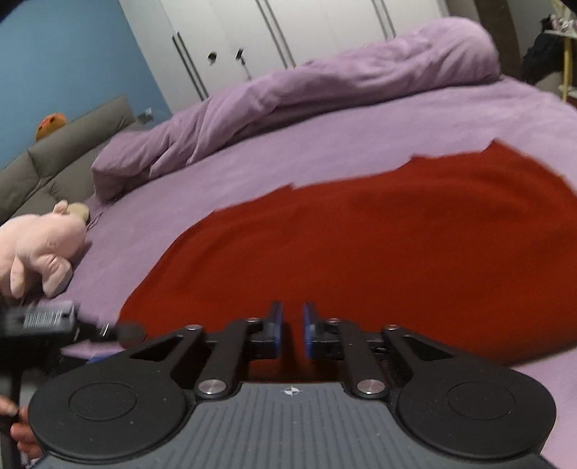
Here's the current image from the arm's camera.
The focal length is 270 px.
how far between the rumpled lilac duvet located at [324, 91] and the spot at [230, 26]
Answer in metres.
about 1.655 m
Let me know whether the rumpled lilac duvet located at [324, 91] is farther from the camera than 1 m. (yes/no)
no
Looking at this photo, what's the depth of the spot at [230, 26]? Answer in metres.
about 1.527 m
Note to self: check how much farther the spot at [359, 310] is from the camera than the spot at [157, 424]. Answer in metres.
about 0.115 m
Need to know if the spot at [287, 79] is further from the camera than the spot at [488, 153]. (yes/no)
yes
